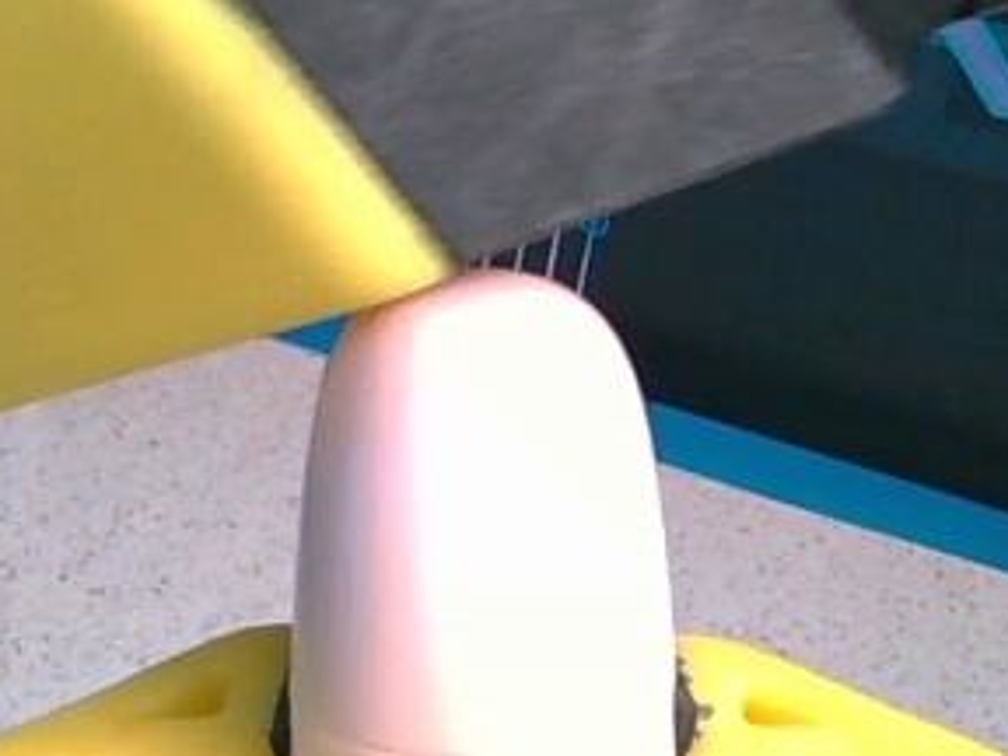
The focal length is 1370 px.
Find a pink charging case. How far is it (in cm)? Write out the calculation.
Position in the image: (477, 680)
Edge pixels: (292, 666), (677, 666)
Apparent span = 677 − 292 = 385 px
Real span ≈ 1.9 cm
Distance = focal length × real span ÷ apparent span = 1370 × 1.9 ÷ 385 = 6.8 cm
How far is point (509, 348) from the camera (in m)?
0.073
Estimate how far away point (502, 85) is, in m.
0.077
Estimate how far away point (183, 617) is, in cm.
55.6
